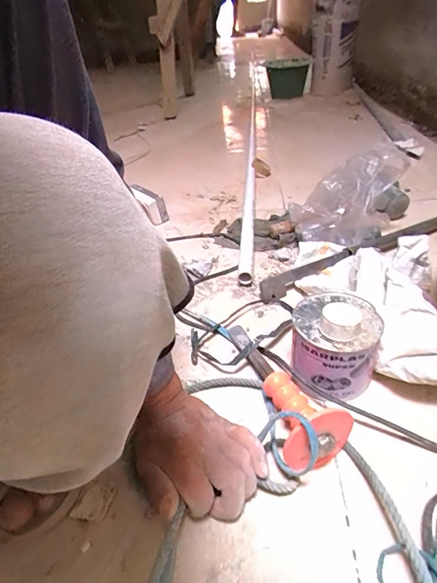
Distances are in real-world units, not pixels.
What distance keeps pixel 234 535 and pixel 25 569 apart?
188 millimetres

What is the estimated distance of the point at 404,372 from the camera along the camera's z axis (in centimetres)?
40.2

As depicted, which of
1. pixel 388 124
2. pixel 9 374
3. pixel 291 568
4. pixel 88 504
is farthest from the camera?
pixel 388 124

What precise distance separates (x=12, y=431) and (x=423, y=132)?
160.6 centimetres

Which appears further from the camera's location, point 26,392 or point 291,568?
point 291,568

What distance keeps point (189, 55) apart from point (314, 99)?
2.814 feet

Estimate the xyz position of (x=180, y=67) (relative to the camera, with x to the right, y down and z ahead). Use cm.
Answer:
(-25.8, -152.4, 244.0)

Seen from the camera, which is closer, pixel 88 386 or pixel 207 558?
pixel 88 386

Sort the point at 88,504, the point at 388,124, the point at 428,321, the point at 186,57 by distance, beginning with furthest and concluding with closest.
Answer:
the point at 186,57 > the point at 388,124 > the point at 428,321 > the point at 88,504

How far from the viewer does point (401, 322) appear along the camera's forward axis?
44.7 centimetres

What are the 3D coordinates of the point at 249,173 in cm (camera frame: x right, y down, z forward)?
(9.1, -34.4, 104.9)

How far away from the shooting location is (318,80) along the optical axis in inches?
81.78

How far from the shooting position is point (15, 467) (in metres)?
0.108

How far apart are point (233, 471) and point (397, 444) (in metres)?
0.187

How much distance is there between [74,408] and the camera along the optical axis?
109mm

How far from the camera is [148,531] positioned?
1.099ft

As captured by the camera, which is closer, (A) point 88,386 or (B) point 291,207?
(A) point 88,386

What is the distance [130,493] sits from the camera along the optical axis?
0.361 meters

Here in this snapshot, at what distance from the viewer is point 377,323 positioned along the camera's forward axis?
0.401 m

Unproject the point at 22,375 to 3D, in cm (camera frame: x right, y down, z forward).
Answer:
(-5.2, 2.2, 9.5)

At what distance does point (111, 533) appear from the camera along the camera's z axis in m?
0.338

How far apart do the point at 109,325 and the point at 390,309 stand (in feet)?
1.421

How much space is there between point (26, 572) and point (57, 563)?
0.026 metres
